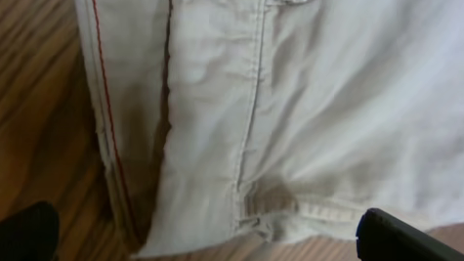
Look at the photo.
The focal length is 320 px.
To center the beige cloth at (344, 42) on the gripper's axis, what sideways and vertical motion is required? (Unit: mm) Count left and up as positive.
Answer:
(-59, +37)
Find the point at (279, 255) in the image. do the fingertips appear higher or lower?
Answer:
higher
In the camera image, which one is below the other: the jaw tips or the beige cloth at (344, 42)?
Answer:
the jaw tips
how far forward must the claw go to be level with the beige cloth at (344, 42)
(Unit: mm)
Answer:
67
